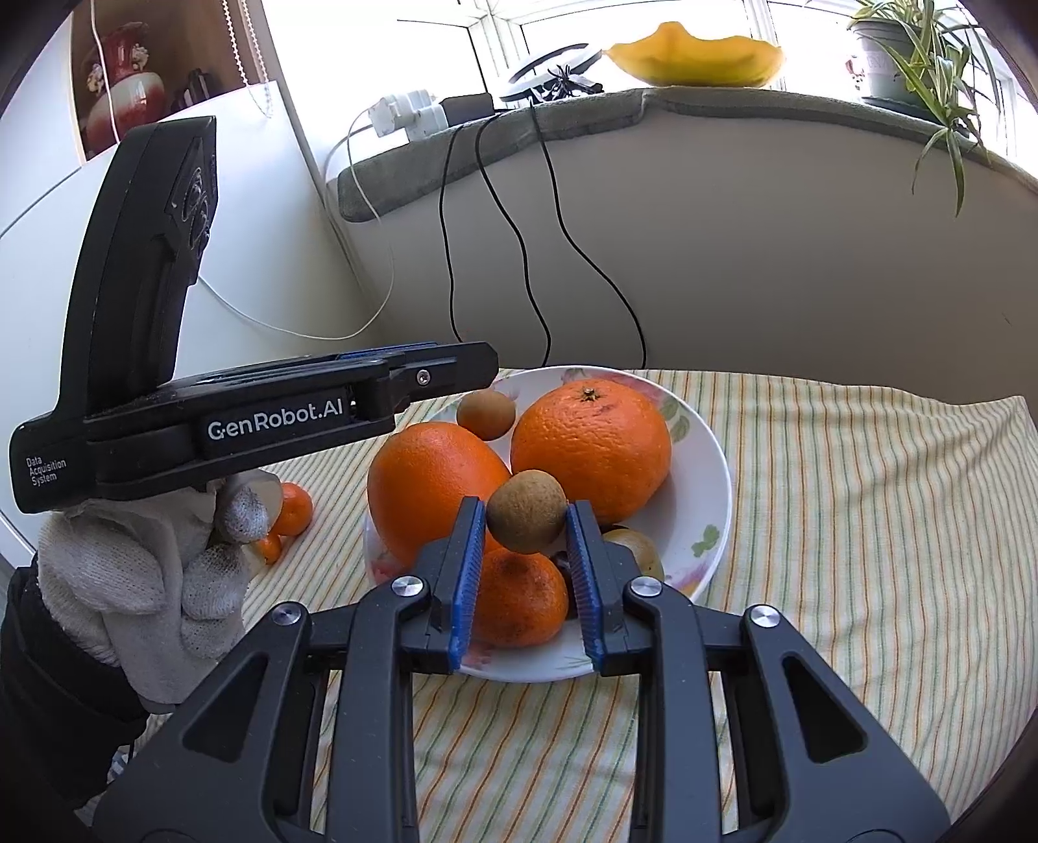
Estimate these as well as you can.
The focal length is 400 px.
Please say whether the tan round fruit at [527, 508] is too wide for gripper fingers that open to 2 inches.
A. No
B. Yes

A.

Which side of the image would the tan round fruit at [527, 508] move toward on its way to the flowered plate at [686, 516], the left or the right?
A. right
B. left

A.

